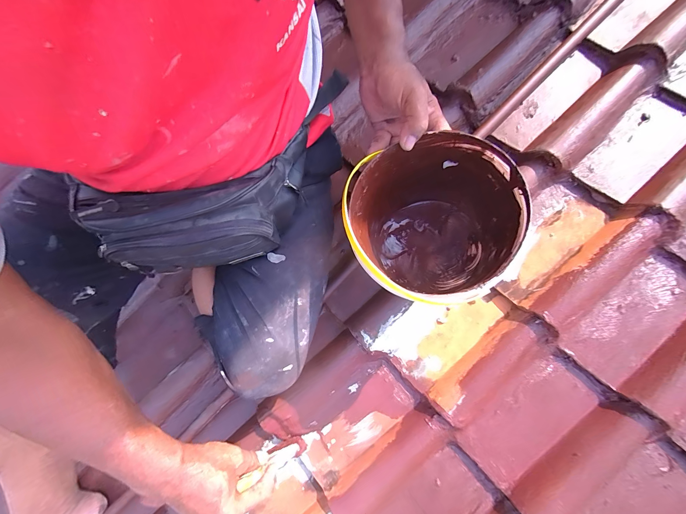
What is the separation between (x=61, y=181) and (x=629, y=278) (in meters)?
0.880

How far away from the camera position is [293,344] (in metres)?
0.413

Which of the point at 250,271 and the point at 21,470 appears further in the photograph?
the point at 21,470

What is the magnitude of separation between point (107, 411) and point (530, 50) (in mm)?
874

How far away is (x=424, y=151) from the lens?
391 mm

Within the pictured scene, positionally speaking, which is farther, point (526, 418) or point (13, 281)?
point (526, 418)

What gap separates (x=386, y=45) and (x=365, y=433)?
0.593 metres

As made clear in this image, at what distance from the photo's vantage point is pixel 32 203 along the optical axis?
388 millimetres

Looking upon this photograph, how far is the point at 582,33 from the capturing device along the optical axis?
57.3cm

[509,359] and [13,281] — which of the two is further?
[509,359]

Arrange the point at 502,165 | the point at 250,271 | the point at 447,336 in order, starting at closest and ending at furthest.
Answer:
the point at 502,165
the point at 250,271
the point at 447,336

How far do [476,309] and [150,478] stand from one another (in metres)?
0.513

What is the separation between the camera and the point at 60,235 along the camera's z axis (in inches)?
15.52

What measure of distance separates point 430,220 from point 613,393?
1.279ft

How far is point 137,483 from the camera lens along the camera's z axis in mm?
310

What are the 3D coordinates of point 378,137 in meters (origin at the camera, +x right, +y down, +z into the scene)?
(0.048, -0.164, 0.398)

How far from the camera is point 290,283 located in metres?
0.410

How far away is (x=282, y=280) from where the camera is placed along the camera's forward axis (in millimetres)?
408

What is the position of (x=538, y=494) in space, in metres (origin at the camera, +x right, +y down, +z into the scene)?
(0.289, 0.351, 0.430)

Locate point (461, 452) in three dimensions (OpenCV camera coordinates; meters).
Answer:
(0.202, 0.333, 0.497)

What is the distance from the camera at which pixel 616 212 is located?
0.497 meters

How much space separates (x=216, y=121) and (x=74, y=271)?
353mm

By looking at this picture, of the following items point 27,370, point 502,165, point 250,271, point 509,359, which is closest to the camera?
point 27,370
